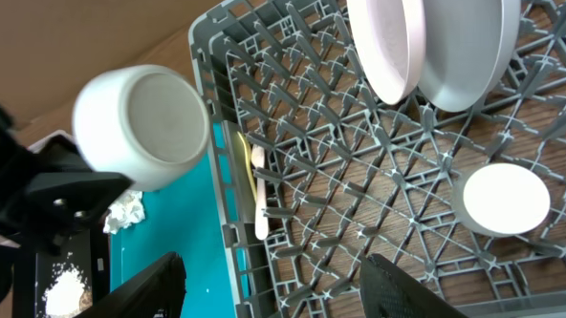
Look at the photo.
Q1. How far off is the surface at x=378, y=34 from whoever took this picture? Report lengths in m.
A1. 0.390 metres

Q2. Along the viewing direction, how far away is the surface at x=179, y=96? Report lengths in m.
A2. 0.278 metres

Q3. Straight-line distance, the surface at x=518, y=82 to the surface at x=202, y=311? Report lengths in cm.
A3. 53.7 centimetres

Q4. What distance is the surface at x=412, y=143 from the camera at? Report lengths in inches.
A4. 15.6 inches

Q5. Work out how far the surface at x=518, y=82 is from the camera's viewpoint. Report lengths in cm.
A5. 36.0 centimetres

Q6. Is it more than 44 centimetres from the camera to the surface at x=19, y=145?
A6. no

